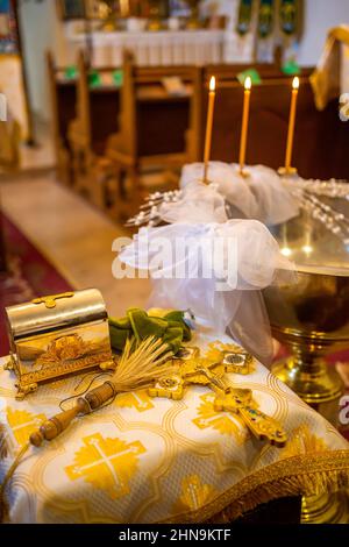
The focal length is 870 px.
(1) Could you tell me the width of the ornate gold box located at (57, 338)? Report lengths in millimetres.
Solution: 172 millimetres
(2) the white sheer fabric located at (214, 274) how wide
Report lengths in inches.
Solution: 9.6 inches
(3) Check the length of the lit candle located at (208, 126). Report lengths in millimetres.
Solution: 192 millimetres
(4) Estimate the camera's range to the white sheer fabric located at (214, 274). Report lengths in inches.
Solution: 56.8 inches
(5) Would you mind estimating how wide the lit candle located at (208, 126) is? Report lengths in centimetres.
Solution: 1.0 centimetres
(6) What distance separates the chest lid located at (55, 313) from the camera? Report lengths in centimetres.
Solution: 131.5 centimetres
